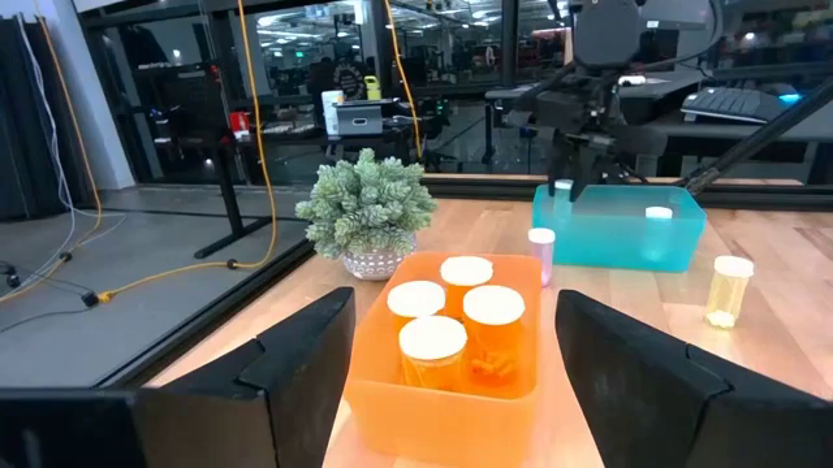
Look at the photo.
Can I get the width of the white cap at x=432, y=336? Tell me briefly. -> About 1.8 inches, judging by the image.
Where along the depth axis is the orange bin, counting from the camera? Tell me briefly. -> It's 9.8 inches away.
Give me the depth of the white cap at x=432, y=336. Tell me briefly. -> Close to 11.3 inches.
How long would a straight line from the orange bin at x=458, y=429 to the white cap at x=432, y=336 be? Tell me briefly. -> It's about 2.4 inches.
